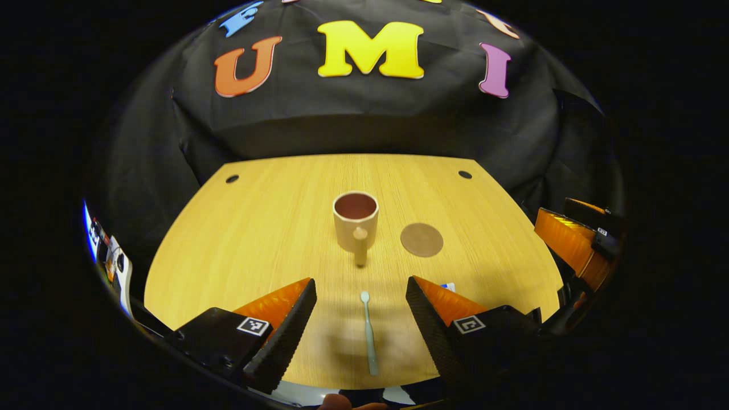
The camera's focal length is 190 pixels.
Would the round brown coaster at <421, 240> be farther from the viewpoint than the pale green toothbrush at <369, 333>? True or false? true
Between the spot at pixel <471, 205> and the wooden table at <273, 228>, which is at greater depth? spot at pixel <471, 205>
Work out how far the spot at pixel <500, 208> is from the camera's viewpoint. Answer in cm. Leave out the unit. 43.3
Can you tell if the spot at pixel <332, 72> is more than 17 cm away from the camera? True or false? true
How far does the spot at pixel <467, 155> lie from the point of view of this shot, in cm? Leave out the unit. 61.8
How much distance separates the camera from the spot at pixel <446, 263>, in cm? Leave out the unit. 30.5
